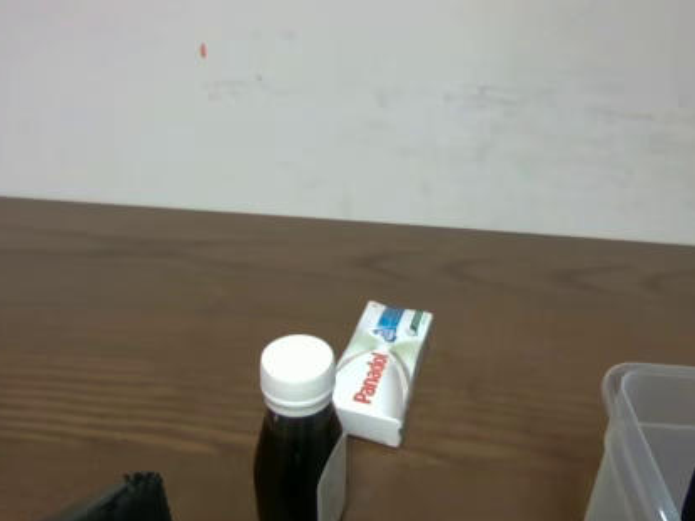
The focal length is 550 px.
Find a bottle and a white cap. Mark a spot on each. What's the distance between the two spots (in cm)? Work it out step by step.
Bottle: pixel (299, 463), depth ≈ 22.4 cm
White cap: pixel (299, 355), depth ≈ 22.1 cm
Gap in the image plane ≈ 4.5 cm
Depth gap = 22.4 - 22.1 = 0.3 cm
Distance = sqrt(gap in the image plane^2 + depth gap^2) = sqrt(4.5^2 + 0.3^2) = 4.5 cm
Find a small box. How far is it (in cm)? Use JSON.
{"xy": [385, 350], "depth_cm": 36.8}
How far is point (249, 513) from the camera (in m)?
0.28
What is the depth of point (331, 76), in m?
0.53
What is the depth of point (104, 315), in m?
0.43
